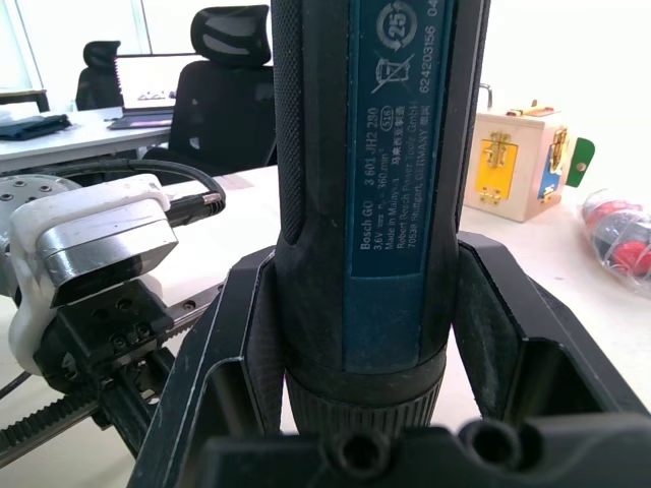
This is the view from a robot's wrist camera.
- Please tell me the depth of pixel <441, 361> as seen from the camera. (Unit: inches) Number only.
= 3.4
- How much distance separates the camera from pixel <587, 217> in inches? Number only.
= 17.5
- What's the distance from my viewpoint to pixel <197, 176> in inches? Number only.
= 7.5
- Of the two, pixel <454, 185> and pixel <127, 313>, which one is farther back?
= pixel <127, 313>
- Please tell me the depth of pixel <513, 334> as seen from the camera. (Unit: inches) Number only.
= 2.4
